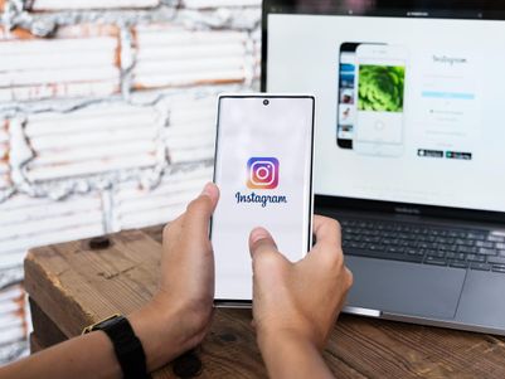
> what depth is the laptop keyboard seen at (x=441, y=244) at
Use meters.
1.057 meters
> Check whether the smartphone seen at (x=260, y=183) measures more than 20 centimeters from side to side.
No
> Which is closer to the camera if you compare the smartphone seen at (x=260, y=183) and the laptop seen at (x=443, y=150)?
The smartphone
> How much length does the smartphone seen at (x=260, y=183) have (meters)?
0.182 meters
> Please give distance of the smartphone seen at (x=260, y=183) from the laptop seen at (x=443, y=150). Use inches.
9.8 inches
